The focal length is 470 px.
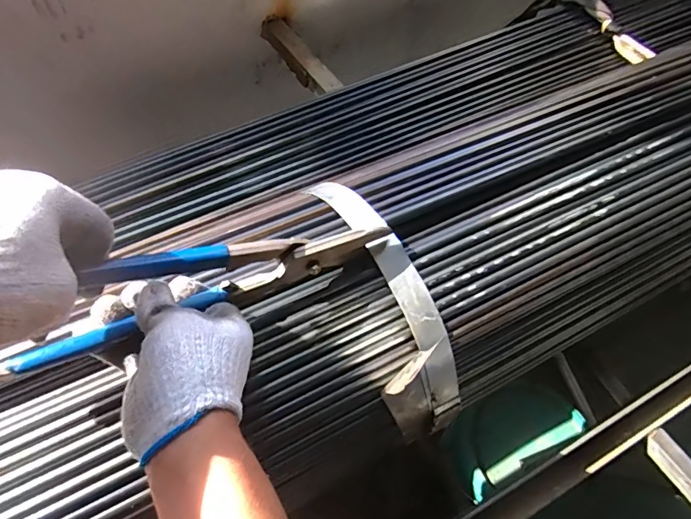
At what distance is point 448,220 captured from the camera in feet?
1.646

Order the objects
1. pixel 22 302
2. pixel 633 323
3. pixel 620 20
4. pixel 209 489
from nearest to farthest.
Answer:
pixel 22 302 → pixel 209 489 → pixel 620 20 → pixel 633 323

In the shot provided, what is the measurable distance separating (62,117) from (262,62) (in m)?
0.465

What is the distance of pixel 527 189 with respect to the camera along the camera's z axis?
1.761ft

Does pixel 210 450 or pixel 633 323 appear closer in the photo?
pixel 210 450

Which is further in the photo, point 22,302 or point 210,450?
point 210,450

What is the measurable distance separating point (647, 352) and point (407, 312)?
1448 mm

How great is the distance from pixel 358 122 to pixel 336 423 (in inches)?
20.60

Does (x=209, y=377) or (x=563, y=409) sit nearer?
(x=209, y=377)

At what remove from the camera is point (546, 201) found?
20.33 inches

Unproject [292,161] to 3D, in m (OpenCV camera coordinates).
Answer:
(-0.087, -0.157, 0.742)

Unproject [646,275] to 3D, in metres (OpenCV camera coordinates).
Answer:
(0.345, 0.018, 0.573)

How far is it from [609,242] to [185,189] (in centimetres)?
54.9

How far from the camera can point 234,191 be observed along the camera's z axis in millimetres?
703

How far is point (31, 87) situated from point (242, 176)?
501 mm

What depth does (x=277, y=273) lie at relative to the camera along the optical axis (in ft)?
1.293

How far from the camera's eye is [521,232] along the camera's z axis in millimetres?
498

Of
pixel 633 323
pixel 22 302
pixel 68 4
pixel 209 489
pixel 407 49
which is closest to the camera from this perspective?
pixel 22 302

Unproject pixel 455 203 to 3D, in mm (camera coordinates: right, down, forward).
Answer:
(118, -61, 519)

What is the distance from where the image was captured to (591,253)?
20.29 inches

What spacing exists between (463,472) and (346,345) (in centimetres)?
78.7

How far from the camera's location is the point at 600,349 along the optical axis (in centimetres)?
156.9

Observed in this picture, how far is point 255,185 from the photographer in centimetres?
71.4
